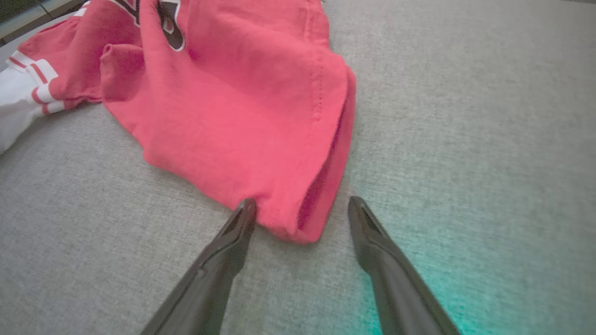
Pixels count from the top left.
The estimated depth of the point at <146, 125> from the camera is 13.3 cm.
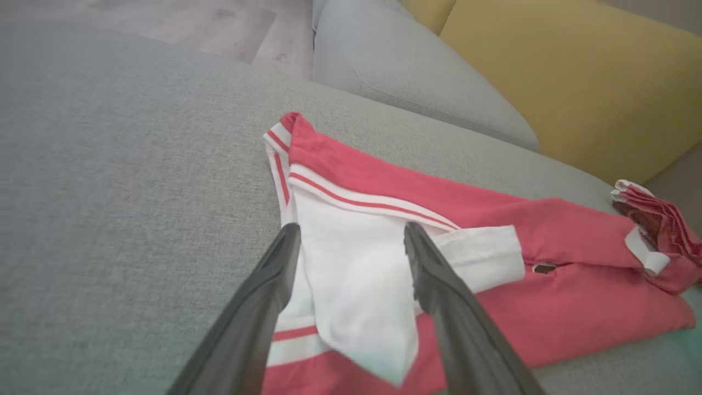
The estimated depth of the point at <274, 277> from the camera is 7.8 cm.
